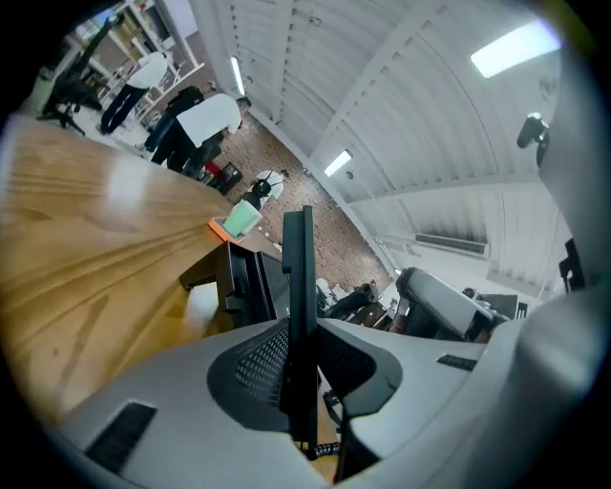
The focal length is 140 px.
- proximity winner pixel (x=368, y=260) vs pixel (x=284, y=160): pixel (x=284, y=160)
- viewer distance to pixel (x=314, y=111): 2.27 metres
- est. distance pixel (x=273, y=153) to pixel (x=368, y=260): 4.41 metres
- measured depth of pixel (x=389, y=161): 2.08 metres
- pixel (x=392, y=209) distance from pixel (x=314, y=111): 2.65 metres
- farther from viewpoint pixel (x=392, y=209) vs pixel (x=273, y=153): pixel (x=273, y=153)
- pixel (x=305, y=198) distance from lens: 3.95 metres
